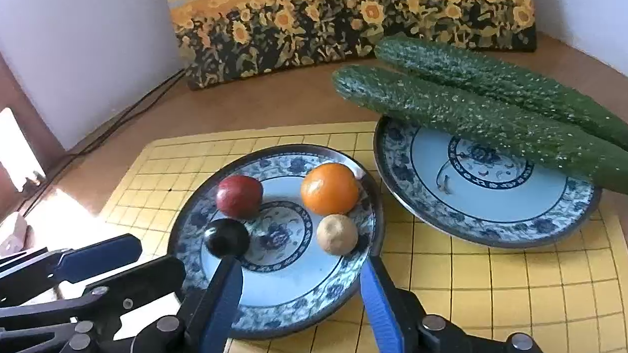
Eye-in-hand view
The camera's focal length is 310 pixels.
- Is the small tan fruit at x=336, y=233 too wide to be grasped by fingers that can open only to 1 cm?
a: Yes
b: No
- a
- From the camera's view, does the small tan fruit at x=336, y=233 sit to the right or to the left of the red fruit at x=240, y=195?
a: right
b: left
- a
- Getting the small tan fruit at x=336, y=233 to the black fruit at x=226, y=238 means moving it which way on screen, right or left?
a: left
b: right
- a
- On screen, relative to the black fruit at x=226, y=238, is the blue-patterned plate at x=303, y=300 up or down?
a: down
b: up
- a
